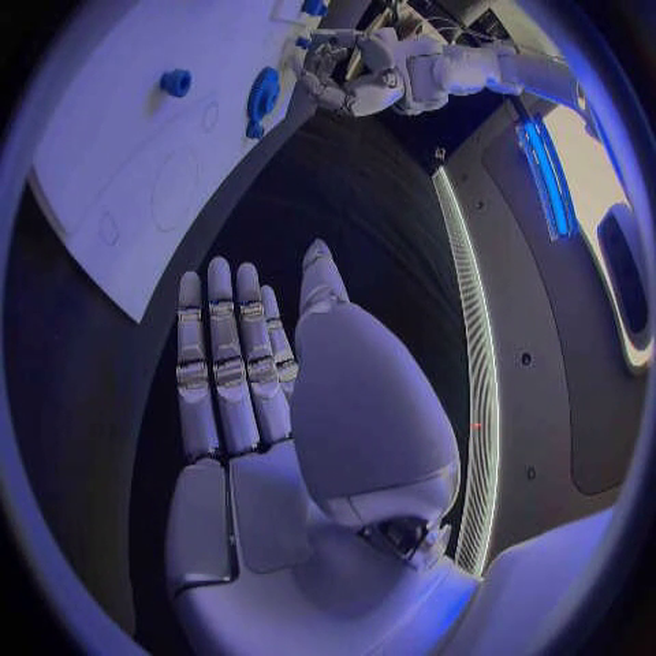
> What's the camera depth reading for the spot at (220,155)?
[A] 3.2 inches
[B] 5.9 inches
[B] 5.9 inches
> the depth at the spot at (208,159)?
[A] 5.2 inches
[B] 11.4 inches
[A] 5.2 inches
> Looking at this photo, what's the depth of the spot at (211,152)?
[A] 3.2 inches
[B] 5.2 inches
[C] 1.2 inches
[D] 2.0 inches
[B] 5.2 inches
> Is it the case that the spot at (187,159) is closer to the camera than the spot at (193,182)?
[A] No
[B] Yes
[B] Yes
